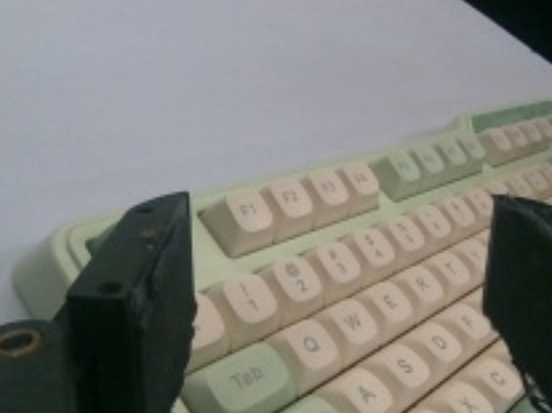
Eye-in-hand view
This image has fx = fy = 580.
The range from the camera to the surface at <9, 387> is 6.2 cm.
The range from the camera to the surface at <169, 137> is 25.9 cm.
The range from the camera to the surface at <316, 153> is 29.3 cm.
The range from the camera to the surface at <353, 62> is 39.8 cm.
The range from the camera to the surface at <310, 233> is 19.6 cm.
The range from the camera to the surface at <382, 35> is 45.9 cm.
